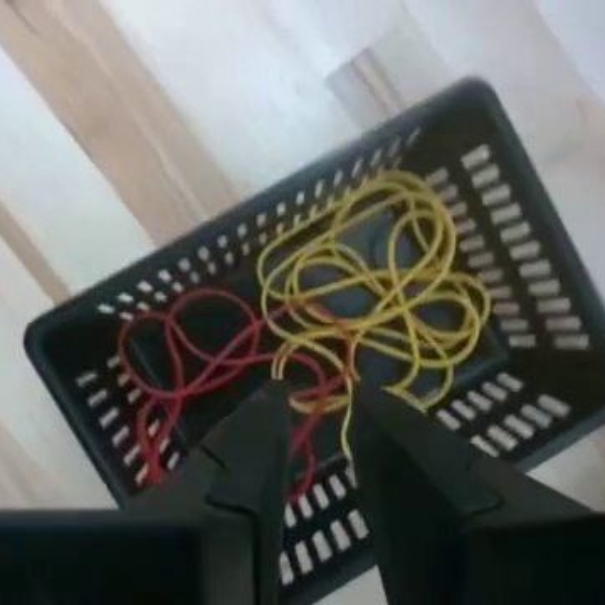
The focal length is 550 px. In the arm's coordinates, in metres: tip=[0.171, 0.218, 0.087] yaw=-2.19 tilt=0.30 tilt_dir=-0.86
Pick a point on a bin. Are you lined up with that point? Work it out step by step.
Bin: at (536, 336)
Spot straight below the gripper: (279, 337)
Error right in the picture ≈ 0.090 m
Error up in the picture ≈ 0.003 m
Picture right, in the arm's axes = (cos(yaw), sin(yaw)) = (cos(-2.19), sin(-2.19)) = (-0.580, -0.814)
Picture up, in the arm's axes = (-sin(yaw), cos(yaw)) = (0.814, -0.580)
Move = error right * picture right + error up * picture up = 0.090 * (-0.580, -0.814) + 0.003 * (0.814, -0.580) = (-0.050, -0.075) m
Goal = tip + move = (0.171, 0.218) + (-0.050, -0.075) = (0.121, 0.143) m
Length of the move = sqrt((-0.050)^2 + (-0.075)^2) = 0.090 m
Lined up (within 0.02 m)? 0.090 >= 0.02, so no
